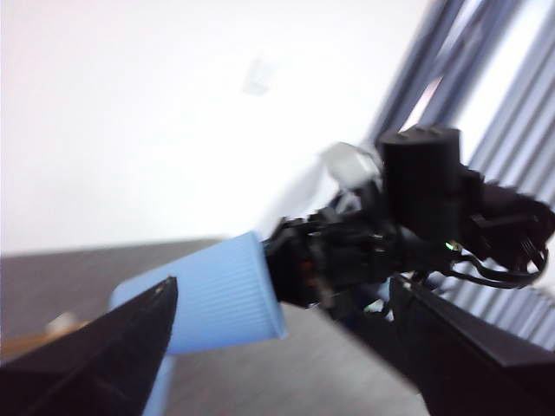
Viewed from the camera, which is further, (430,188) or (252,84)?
(252,84)

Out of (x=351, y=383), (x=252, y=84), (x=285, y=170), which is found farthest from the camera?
(x=285, y=170)

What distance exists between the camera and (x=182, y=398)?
660 mm

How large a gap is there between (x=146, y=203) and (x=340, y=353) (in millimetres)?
607

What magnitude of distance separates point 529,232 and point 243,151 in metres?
0.906

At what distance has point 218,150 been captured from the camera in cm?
108.0

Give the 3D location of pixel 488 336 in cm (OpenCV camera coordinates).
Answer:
(4.6, 2.9, 8.9)

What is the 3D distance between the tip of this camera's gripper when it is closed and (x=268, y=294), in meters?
0.142

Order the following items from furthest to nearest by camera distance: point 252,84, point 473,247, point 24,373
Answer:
point 252,84, point 473,247, point 24,373

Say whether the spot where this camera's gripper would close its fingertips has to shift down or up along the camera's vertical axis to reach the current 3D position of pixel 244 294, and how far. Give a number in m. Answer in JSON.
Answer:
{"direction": "down", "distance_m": 0.033}

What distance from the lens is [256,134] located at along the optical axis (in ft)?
3.784

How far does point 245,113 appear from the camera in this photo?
1086 millimetres

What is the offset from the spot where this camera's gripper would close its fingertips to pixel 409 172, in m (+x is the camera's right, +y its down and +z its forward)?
(0.093, -0.054, 0.160)

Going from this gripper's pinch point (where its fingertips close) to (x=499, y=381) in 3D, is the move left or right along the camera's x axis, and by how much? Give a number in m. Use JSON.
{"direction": "right", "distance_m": 0.042}

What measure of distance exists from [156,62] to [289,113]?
47.1 cm

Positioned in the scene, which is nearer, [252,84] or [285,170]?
[252,84]

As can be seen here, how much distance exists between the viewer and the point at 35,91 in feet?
2.323

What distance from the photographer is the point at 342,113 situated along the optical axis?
4.660 ft

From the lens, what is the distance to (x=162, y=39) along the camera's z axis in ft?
2.694

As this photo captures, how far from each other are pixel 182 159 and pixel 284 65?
39.0cm

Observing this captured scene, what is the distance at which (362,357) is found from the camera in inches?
38.06

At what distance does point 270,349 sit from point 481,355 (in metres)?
0.831

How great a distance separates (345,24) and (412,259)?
1.089 metres

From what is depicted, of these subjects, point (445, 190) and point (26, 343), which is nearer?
point (445, 190)

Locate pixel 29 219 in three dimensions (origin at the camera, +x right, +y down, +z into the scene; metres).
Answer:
(-0.526, 0.023, 0.817)

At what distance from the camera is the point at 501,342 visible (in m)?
0.086

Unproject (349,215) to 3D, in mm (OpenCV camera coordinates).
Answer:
(54, 6, 329)
